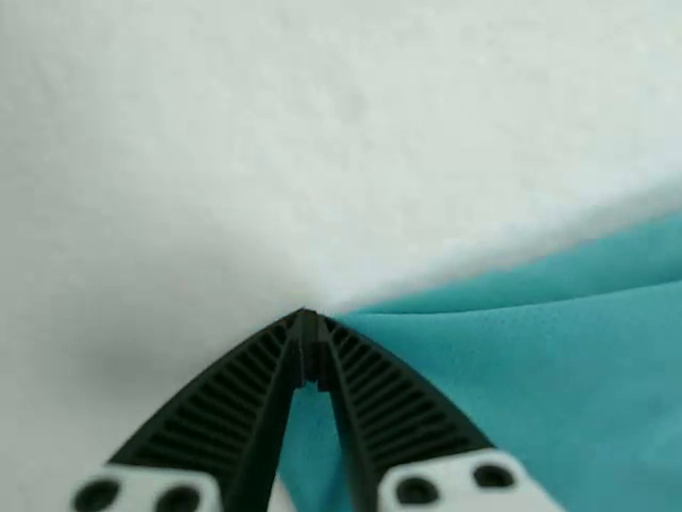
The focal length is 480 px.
the point at 642,484 depth (from camera): 16.0 cm.
range to the point at 157,357: 14.2 cm.
distance from the point at 268,458 to the point at 101,177: 7.9 cm.
the point at 134,227 camera range: 12.7 cm.
range to the point at 268,458: 9.6 cm.
the point at 101,177 depth (from camera): 12.2 cm.
distance from the point at 157,357 to the point at 172,431: 5.8 cm.
the point at 172,431 camera range: 8.8 cm.
